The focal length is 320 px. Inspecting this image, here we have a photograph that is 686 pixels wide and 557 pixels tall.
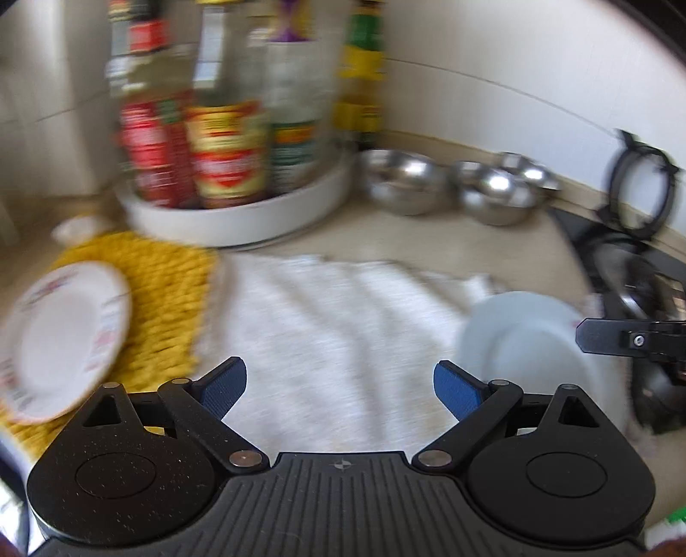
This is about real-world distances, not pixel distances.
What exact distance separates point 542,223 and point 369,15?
0.389 metres

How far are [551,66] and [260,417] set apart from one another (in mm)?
603

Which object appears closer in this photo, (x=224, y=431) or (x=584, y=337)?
(x=224, y=431)

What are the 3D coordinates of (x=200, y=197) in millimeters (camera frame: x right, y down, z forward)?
(-135, -88, 277)

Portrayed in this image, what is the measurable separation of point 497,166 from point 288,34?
36.9 cm

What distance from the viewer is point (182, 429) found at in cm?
7.1

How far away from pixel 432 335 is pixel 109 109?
468 millimetres

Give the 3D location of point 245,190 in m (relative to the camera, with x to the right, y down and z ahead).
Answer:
(-0.087, -0.090, 0.271)

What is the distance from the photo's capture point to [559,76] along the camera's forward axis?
338 mm

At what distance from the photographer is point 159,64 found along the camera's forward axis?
0.177 m

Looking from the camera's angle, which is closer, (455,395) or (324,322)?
(455,395)

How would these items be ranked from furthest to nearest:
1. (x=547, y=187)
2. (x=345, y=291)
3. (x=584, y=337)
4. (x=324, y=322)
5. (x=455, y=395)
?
(x=547, y=187), (x=345, y=291), (x=324, y=322), (x=584, y=337), (x=455, y=395)

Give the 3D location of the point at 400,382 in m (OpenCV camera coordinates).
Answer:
(0.043, 0.069, 0.228)

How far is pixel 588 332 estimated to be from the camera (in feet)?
0.575

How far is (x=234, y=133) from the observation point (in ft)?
0.734

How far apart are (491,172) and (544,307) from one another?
8.76 inches

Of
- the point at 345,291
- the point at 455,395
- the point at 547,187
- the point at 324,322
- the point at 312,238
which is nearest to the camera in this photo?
the point at 455,395

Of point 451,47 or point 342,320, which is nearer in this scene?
point 342,320

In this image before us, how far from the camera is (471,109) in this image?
1.401ft

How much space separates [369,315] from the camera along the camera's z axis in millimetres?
263

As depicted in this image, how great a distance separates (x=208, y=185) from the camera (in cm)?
25.9

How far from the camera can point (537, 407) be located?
0.084 metres

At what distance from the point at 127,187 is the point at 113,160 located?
95 mm
